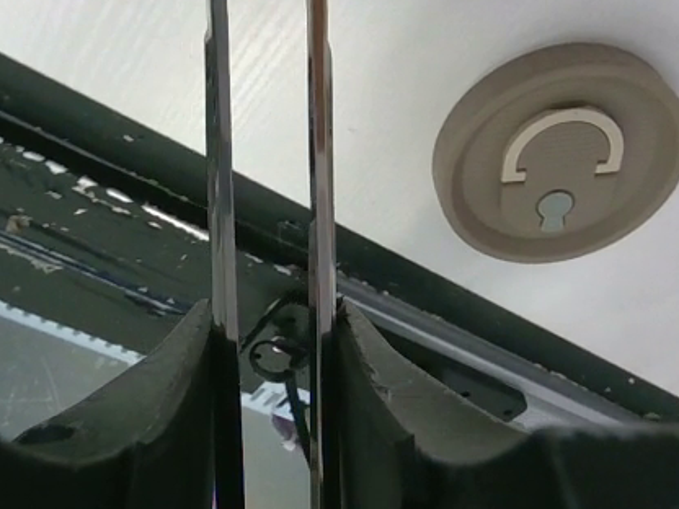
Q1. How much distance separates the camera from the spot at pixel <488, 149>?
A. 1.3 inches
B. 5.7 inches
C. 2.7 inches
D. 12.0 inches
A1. D. 12.0 inches

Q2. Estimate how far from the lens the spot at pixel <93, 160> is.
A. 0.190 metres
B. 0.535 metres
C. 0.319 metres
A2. C. 0.319 metres

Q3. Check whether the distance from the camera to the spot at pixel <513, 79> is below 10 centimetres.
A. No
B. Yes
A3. A. No

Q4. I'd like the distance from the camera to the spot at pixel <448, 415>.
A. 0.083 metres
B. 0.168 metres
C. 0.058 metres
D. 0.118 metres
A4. A. 0.083 metres

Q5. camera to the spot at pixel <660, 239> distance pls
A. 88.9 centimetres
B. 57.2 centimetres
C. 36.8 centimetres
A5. C. 36.8 centimetres

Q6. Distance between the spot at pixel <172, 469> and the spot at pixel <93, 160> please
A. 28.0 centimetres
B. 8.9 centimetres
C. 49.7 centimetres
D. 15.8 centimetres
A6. A. 28.0 centimetres

